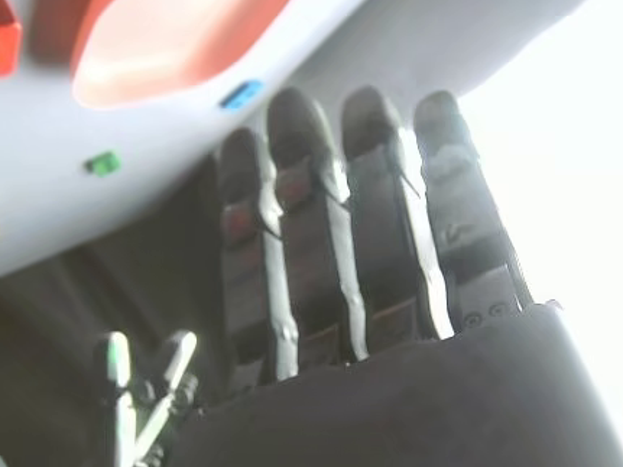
sensor-to-spot at pixel x=26, y=375 distance:
71 centimeters
sensor-to-spot at pixel x=153, y=243 distance:
86 centimeters
sensor-to-spot at pixel x=133, y=327 distance:
81 centimeters
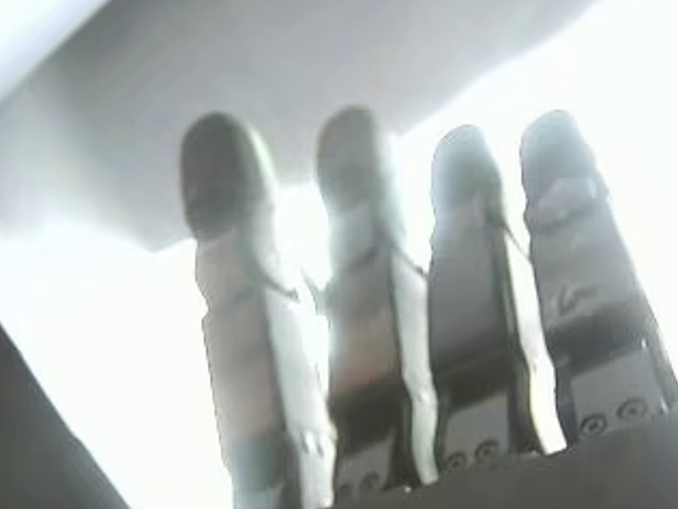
sensor-to-spot at pixel x=37, y=462 distance:
70 centimeters
sensor-to-spot at pixel x=363, y=37 distance:
33 centimeters
sensor-to-spot at pixel x=106, y=205 distance:
46 centimeters
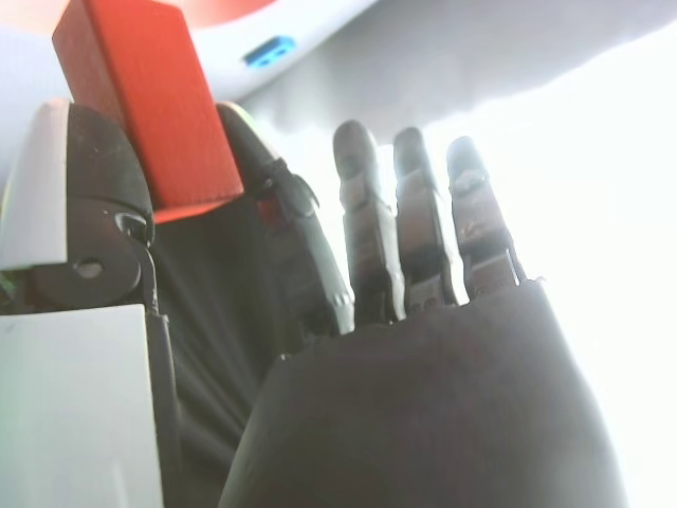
sensor-to-spot at pixel x=424, y=85 distance:
34 centimeters
sensor-to-spot at pixel x=588, y=53 distance:
26 centimeters
sensor-to-spot at pixel x=415, y=80 distance:
34 centimeters
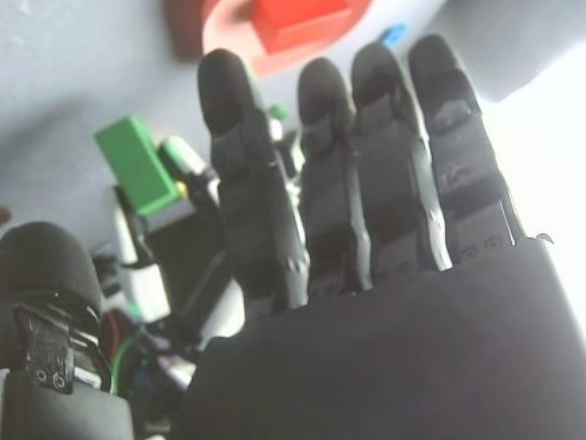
sensor-to-spot at pixel x=262, y=66 distance:
35 centimeters
sensor-to-spot at pixel x=145, y=75 distance:
32 centimeters
sensor-to-spot at pixel x=38, y=158 distance:
36 centimeters
